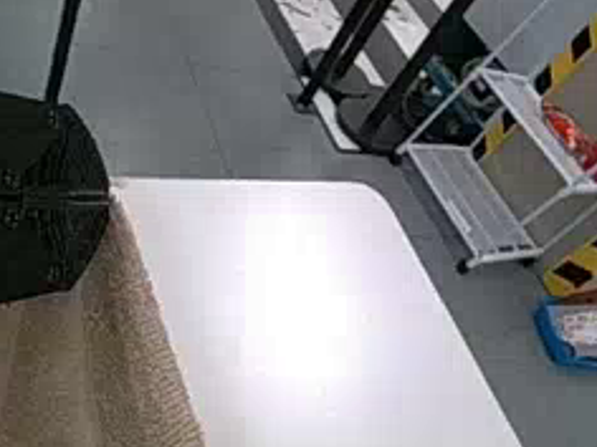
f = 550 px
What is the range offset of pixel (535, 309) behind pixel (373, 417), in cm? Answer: About 162.1 centimeters
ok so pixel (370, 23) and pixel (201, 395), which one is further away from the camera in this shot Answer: Pixel (370, 23)
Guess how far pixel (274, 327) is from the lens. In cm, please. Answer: About 44.5 centimeters
